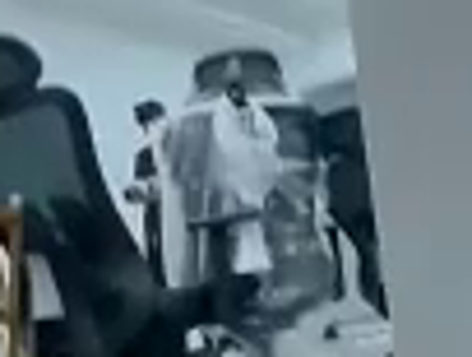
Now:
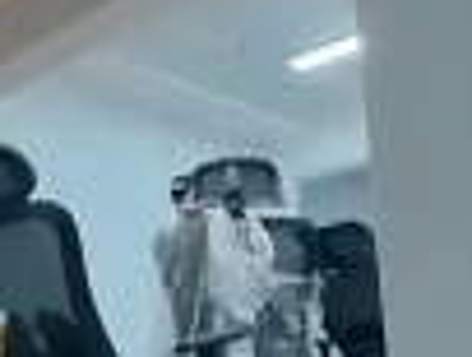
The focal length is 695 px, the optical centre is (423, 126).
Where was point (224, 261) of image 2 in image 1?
[230, 149]
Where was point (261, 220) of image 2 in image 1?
[264, 107]
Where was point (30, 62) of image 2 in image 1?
out of view
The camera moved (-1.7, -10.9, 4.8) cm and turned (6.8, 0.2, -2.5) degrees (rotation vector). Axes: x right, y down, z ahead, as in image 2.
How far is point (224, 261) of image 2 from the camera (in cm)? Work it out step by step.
In image 1: (230, 149)
Lens distortion: too large to triangulate
Estimated depth ≈ 197.6 cm
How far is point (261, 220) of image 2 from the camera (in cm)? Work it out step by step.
In image 1: (264, 107)
Lens distortion: small
With the camera's turn undone = (264, 107) rotated by (-6.8, -0.2, 2.5) degrees = (260, 183)
Disparity in y = 183 - 220 = -37 px
Pixels from centre = 183 - 126 = 57 px
Depth = (focal length * move down - pixels from centre * move ahead) / disparity = (695 * (-10.9) - 57 * 4.8) / (-37) = (-7575.5 - 273.6) / (-37) = -7849.1 / (-37) = 212.1 cm
